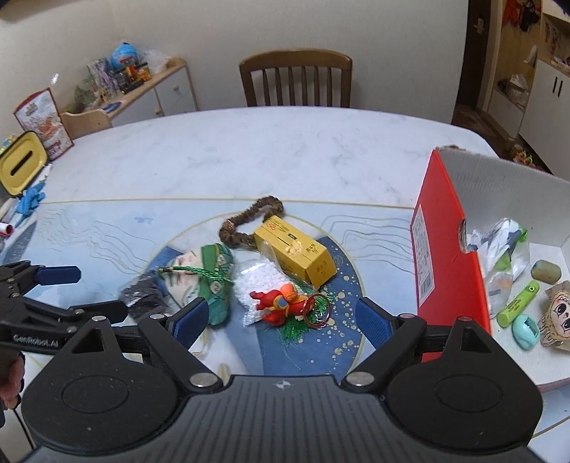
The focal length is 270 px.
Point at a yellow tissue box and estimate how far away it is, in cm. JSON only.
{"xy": [301, 258], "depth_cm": 23.9}
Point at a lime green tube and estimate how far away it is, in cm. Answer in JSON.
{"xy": [505, 317], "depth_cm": 18.8}
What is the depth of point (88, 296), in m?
0.265
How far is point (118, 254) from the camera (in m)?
0.306
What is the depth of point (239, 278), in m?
0.232
